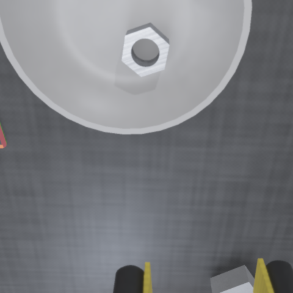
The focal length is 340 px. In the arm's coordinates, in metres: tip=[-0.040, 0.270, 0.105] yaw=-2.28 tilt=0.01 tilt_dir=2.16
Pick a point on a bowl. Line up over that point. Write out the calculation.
Bowl: pixel (92, 68)
Where the gripper would land: (186, 138)
Offset right in the image: about -0.045 m
Offset up in the image: about 0.042 m
Image right, in the arm's axes = (cos(yaw), sin(yaw)) = (cos(-2.28), sin(-2.28)) = (-0.651, -0.759)
Image up, in the arm's axes = (-sin(yaw), cos(yaw)) = (0.759, -0.651)
Move = offset right * image right + offset up * image up = -0.045 * (-0.651, -0.759) + 0.042 * (0.759, -0.651) = (0.061, 0.007) m
Target = tip + move = (-0.040, 0.270) + (0.061, 0.007) = (0.021, 0.277) m
Length of the move = sqrt(0.061^2 + 0.007^2) = 0.061 m
Lined up before moving (within 0.02 m)? 0.061 >= 0.02, so no
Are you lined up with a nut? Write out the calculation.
Nut: pixel (141, 63)
Where the gripper would land: (186, 138)
Offset right in the image: about -0.022 m
Offset up in the image: about 0.046 m
Image right, in the arm's axes = (cos(yaw), sin(yaw)) = (cos(-2.28), sin(-2.28)) = (-0.651, -0.759)
Image up, in the arm's axes = (-sin(yaw), cos(yaw)) = (0.759, -0.651)
Move = offset right * image right + offset up * image up = -0.022 * (-0.651, -0.759) + 0.046 * (0.759, -0.651) = (0.049, -0.013) m
Target = tip + move = (-0.040, 0.270) + (0.049, -0.013) = (0.009, 0.257) m
Length of the move = sqrt(0.049^2 + (-0.013)^2) = 0.051 m
Lined up (within 0.02 m)? 0.051 >= 0.02, so no
